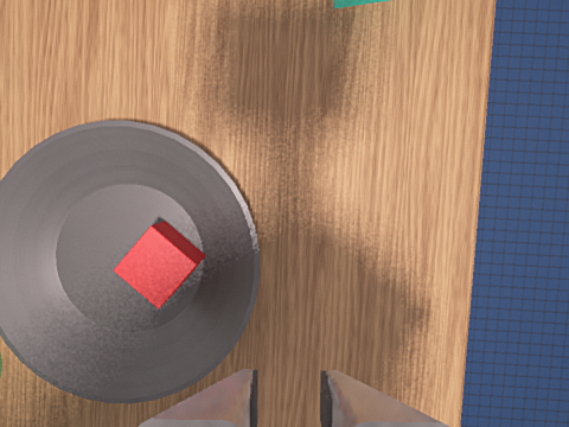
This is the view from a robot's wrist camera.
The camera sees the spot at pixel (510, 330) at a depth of 1242 millimeters.
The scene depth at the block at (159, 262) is 251 millimeters.
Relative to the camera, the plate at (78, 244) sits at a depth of 284 millimeters.
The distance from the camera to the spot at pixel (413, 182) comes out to 284 millimeters.
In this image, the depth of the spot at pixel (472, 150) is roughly 283 millimeters.
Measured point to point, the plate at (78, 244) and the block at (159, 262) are 66 millimeters apart.
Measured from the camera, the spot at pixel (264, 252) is 287 millimeters away.
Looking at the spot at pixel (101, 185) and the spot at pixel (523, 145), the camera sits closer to the spot at pixel (101, 185).
